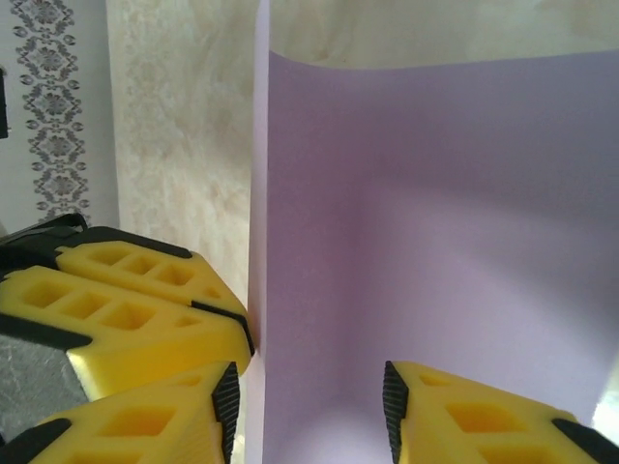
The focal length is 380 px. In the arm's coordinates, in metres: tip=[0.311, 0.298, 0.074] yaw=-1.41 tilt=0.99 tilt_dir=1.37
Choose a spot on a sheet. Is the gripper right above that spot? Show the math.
Sheet: pixel (435, 214)
Going straight down, the gripper lands at: (460, 323)
Error right in the picture: about -0.012 m
Error up in the picture: about 0.036 m
Picture right, in the arm's axes = (cos(yaw), sin(yaw)) = (cos(-1.41), sin(-1.41)) = (0.160, -0.987)
Picture up, in the arm's axes = (-sin(yaw), cos(yaw)) = (0.987, 0.160)
Move = error right * picture right + error up * picture up = -0.012 * (0.160, -0.987) + 0.036 * (0.987, 0.160) = (0.034, 0.018) m
Goal = tip + move = (0.311, 0.298) + (0.034, 0.018) = (0.345, 0.316) m
Distance to move = sqrt(0.034^2 + 0.018^2) = 0.038 m
Lined up (within 0.02 m)? 0.038 >= 0.02, so no
